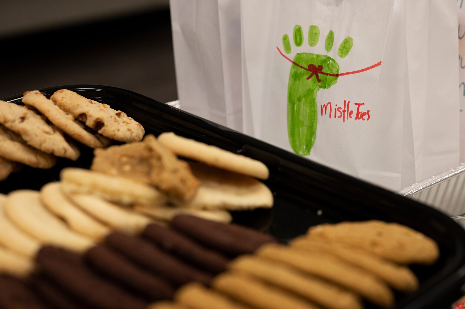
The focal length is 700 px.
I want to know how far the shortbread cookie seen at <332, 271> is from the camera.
Roughly 30.2 cm.
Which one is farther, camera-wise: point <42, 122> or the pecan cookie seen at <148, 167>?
Point <42, 122>.
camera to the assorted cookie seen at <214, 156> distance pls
Roughly 37.5 cm.
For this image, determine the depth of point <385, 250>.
Roughly 32.7 cm.
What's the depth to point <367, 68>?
Roughly 54.5 cm.
